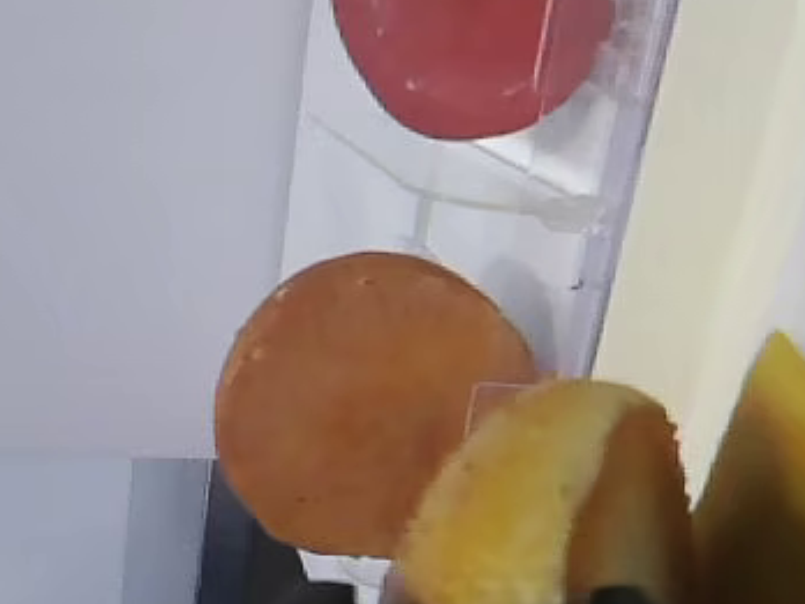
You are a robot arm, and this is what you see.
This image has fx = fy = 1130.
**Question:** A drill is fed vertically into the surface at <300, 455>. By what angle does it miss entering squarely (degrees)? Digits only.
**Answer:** 82

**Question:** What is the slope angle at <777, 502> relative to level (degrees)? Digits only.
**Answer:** 4

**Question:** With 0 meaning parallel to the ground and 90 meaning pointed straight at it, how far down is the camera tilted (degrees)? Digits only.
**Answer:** 18

